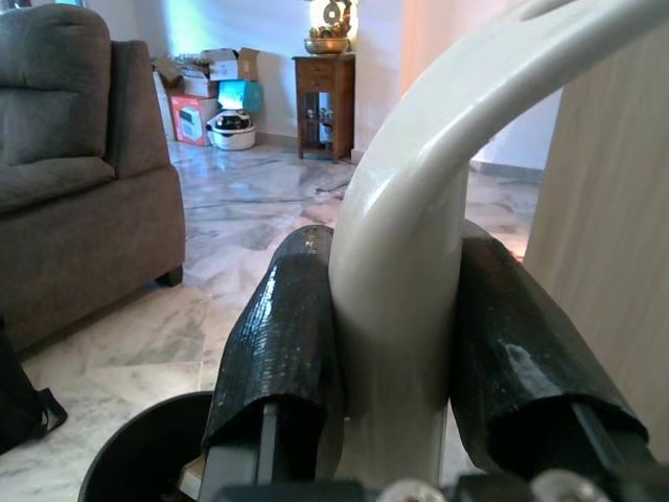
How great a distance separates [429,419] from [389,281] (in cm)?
3.3

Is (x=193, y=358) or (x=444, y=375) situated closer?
(x=444, y=375)

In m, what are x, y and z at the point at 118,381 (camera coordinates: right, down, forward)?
(-0.579, 0.362, 1.133)

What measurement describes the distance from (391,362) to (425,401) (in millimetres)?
13

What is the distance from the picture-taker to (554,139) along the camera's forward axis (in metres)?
0.725

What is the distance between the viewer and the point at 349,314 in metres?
0.065

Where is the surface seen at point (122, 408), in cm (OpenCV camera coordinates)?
(-52.6, 40.3, 104.9)

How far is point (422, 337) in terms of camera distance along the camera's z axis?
6.6 centimetres

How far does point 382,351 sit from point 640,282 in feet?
2.709

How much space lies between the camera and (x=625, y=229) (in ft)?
2.300

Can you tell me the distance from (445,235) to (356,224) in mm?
13

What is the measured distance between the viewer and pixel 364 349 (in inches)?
2.63

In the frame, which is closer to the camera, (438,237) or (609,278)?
(438,237)

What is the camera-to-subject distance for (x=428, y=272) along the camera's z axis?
0.061m

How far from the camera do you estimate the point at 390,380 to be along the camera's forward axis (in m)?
0.069

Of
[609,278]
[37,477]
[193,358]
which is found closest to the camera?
[609,278]

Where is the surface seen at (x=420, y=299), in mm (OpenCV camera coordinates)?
(13, 8, 62)

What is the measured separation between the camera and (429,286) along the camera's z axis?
62mm

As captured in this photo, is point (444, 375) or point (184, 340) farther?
point (184, 340)

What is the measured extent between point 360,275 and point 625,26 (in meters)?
0.058

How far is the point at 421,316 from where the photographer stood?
0.064 m

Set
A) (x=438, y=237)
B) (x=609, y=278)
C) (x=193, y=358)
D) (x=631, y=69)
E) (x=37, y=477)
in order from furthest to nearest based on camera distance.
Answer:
(x=193, y=358), (x=37, y=477), (x=609, y=278), (x=631, y=69), (x=438, y=237)
